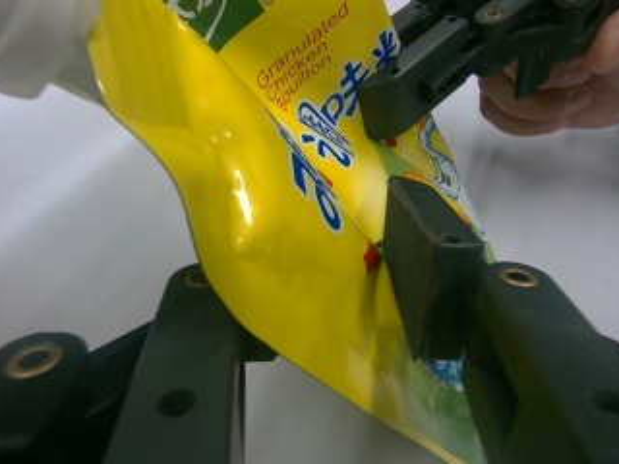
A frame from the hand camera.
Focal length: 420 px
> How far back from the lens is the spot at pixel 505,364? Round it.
around 7 cm
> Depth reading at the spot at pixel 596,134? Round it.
around 30 cm
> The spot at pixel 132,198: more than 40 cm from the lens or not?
no
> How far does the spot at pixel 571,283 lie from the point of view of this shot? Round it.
around 20 cm
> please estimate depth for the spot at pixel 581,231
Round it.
around 23 cm
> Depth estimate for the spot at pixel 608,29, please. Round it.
around 14 cm
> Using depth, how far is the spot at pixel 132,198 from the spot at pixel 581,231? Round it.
around 23 cm
